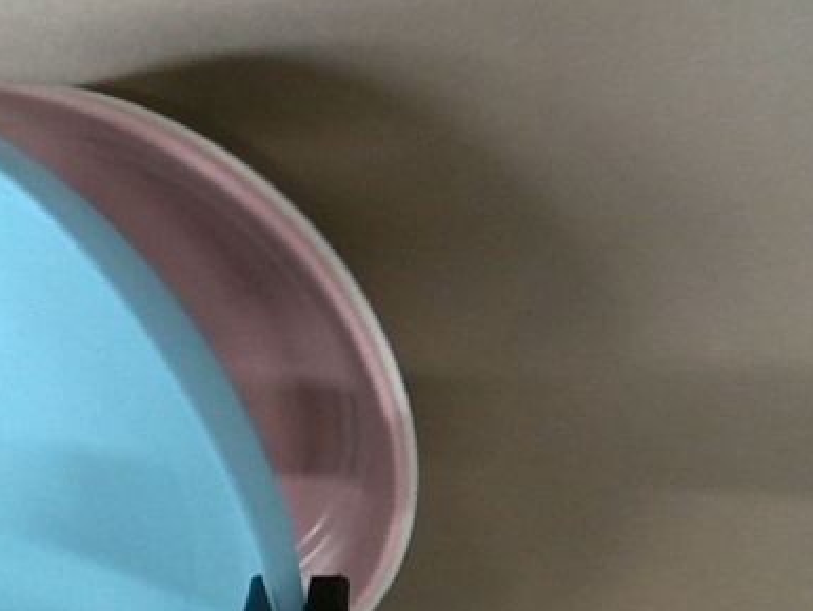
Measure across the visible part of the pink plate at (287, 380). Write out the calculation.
Real size ~ 13.9 cm
Edges: (64, 89), (410, 533)
Apparent size = sqrt((410 - 64)**2 + (533 - 89)**2) = 563 px
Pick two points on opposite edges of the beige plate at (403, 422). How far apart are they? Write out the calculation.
Real size ~ 13.9 cm
Edges: (63, 89), (409, 532)
Apparent size = sqrt((409 - 63)**2 + (532 - 89)**2) = 562 px
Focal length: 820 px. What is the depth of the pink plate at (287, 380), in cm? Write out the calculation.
Distance from the camera = focal length * real size / apparent size = 820 * 13.9 / 563 = 20.2 cm
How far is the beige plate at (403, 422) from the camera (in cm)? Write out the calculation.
Distance from the camera = focal length * real size / apparent size = 820 * 13.9 / 562 = 20.3 cm
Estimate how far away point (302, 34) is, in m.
0.20
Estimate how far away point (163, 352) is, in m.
0.13
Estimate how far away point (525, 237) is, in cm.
20.2
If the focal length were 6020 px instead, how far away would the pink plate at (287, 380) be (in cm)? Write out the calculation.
Distance from the camera = focal length * real size / apparent size = 6020 * 13.9 / 563 = 148.6 cm
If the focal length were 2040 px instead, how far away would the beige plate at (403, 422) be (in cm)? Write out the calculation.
Distance from the camera = focal length * real size / apparent size = 2040 * 13.9 / 562 = 50.5 cm
